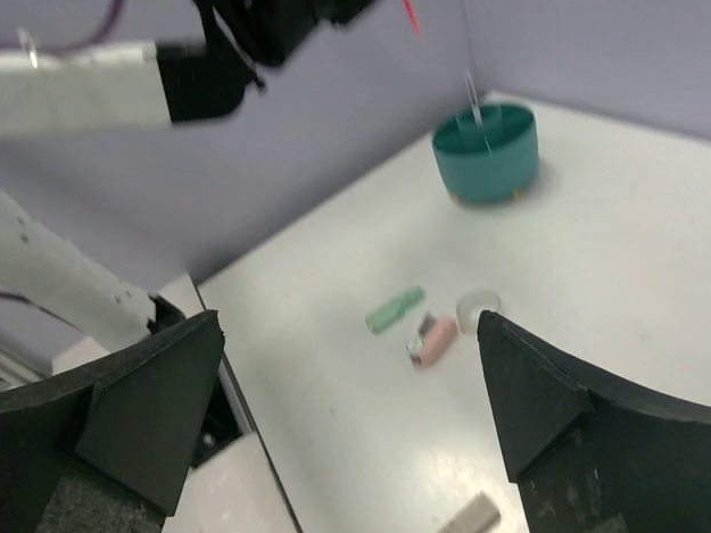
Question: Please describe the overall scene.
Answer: A white tabletop stands against pale greyish-lavender walls, with a few small items scattered across it and a teal container near the far corner. Two dark gripper fingers frame the lower part of the view. White and black mechanical parts, which resemble robot arm segments, are visible on the left.

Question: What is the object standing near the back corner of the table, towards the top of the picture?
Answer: It is a round, teal, open-topped container.

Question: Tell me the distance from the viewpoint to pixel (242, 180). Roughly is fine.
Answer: 0.80 meters

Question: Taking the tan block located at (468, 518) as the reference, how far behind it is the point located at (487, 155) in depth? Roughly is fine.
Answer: 0.21 meters

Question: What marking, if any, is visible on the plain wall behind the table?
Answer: No marking is visible.

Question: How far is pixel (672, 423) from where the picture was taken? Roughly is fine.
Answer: 0.06 meters

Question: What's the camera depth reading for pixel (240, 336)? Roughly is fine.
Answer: 0.66 meters

